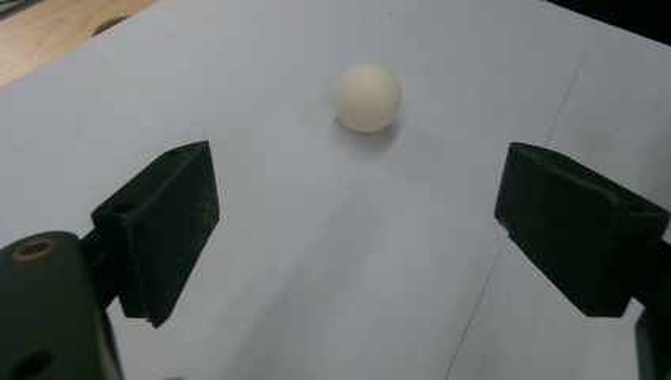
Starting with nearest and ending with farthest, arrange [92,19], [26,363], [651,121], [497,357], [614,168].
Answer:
1. [26,363]
2. [497,357]
3. [614,168]
4. [651,121]
5. [92,19]

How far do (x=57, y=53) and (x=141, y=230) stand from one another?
0.288 meters

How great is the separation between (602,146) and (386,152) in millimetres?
148

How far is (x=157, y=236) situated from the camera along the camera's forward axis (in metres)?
0.071

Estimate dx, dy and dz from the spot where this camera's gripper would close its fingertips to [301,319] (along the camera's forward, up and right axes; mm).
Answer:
(47, -63, -20)

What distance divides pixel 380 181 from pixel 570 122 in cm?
14.8

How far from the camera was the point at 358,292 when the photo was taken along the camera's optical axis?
164 mm

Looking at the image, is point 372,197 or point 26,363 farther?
point 372,197

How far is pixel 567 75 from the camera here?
26.2 cm

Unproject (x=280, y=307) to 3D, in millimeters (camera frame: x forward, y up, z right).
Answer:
(156, -54, -25)

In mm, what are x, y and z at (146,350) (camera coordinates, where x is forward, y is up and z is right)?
(143, -67, -79)

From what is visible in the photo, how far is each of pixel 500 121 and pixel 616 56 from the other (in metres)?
0.144

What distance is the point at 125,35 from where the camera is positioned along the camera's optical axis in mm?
245

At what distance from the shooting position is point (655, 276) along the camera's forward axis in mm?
65

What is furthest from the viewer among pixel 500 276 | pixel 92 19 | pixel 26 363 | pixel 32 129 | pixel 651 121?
pixel 92 19

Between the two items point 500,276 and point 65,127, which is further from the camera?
point 65,127

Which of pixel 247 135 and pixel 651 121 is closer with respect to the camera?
pixel 247 135

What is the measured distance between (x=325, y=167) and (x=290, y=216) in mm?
37

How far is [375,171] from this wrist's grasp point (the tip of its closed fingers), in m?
0.095

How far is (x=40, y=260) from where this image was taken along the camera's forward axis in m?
0.061

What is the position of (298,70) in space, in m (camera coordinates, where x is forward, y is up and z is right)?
(0.239, 0.084, -0.026)

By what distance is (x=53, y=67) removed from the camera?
0.224 m

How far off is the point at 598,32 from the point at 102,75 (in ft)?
1.294

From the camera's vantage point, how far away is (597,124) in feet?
0.777

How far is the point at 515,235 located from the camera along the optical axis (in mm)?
94

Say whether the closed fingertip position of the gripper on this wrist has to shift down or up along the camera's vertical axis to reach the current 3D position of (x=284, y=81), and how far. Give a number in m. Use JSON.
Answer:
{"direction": "up", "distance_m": 0.069}

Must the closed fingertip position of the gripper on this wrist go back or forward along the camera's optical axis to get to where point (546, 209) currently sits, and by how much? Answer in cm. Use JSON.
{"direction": "back", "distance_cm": 2.5}
